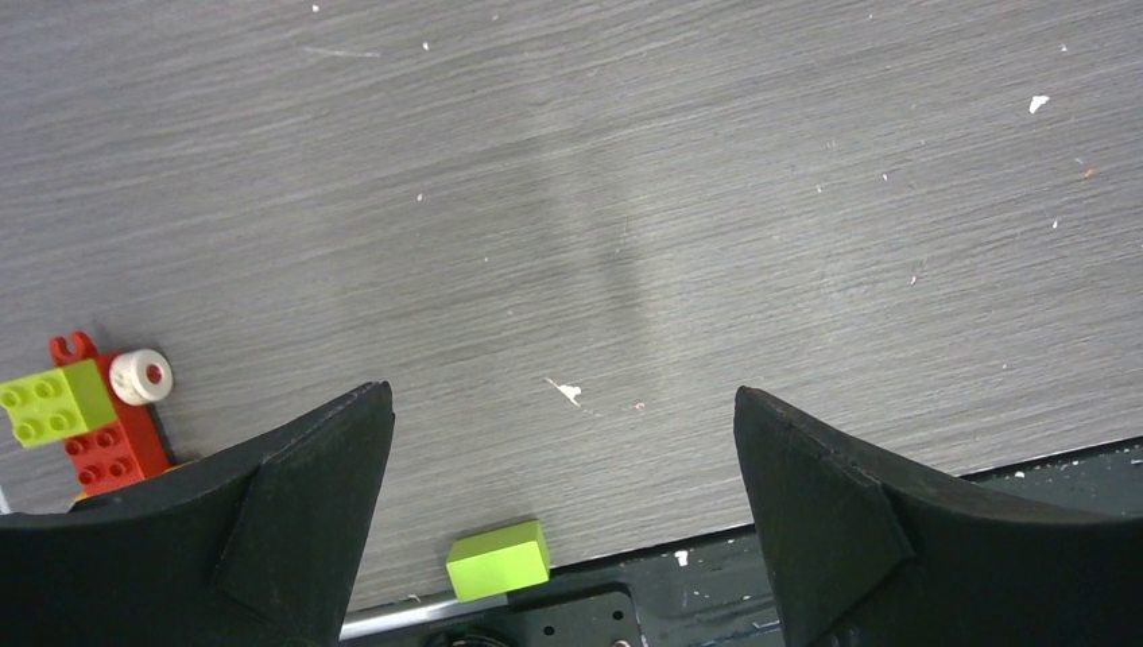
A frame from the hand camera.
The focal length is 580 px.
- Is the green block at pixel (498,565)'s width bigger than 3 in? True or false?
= False.
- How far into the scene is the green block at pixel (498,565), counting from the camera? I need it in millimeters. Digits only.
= 305
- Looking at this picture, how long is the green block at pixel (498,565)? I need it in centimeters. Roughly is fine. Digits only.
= 5
